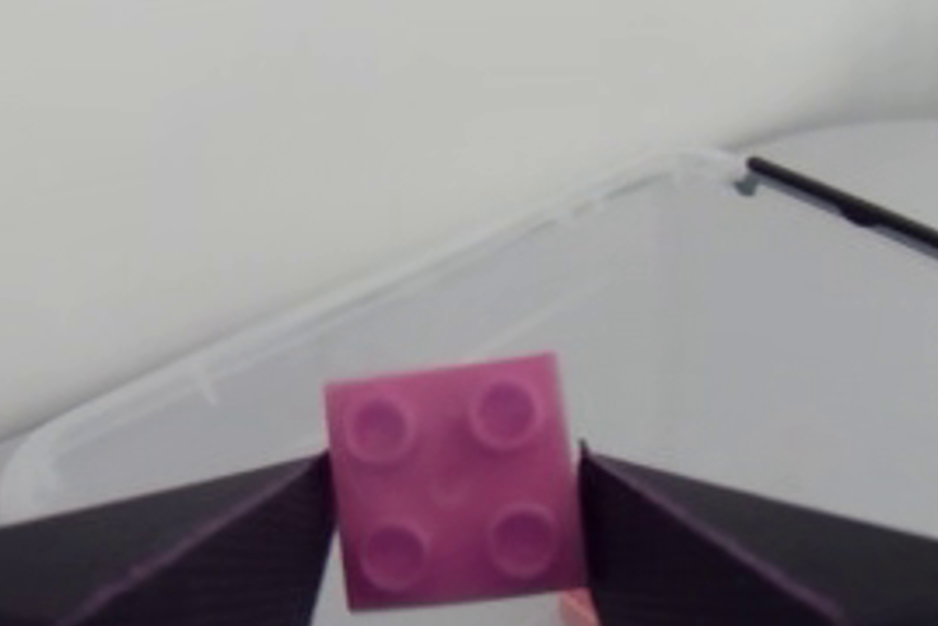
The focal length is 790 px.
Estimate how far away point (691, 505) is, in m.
0.074
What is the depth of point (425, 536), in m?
0.097
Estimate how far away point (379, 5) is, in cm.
49.0
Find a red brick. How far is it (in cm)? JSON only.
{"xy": [460, 480], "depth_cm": 9.9}
